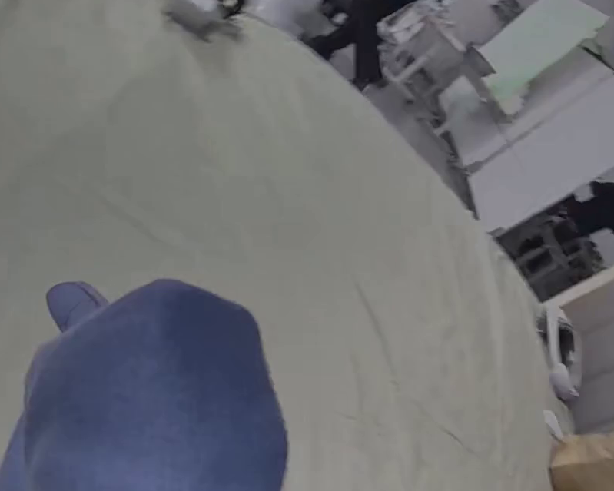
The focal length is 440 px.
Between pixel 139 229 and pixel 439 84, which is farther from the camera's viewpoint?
pixel 439 84

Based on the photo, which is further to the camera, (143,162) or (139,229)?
(143,162)

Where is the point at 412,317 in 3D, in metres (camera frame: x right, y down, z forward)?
(0.155, 0.097, 0.628)

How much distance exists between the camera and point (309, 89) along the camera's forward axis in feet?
2.69

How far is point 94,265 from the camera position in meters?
0.29

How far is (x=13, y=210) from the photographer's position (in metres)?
0.26

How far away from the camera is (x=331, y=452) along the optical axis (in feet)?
1.22

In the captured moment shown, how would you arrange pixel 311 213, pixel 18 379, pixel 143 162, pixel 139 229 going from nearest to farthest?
pixel 18 379, pixel 139 229, pixel 143 162, pixel 311 213

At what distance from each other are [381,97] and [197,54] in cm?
313.8

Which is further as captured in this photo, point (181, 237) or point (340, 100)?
point (340, 100)

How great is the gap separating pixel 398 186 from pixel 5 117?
71.9 cm

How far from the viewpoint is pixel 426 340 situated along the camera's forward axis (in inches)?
24.85

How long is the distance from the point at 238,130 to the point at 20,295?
1.208 feet

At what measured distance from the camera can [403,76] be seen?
4.00 metres

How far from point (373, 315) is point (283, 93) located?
1.295 ft

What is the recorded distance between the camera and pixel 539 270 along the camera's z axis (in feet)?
13.39

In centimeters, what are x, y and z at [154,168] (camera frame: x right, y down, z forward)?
(-13.8, -7.5, 39.1)

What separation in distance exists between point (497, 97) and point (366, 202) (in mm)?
3719

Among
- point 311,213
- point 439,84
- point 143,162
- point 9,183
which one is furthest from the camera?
point 439,84

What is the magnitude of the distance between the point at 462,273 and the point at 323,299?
21.60 inches

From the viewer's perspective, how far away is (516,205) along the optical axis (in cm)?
320.7

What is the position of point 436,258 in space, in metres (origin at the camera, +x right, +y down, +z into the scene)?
(0.248, 0.018, 0.834)

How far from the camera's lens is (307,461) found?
34.5 centimetres
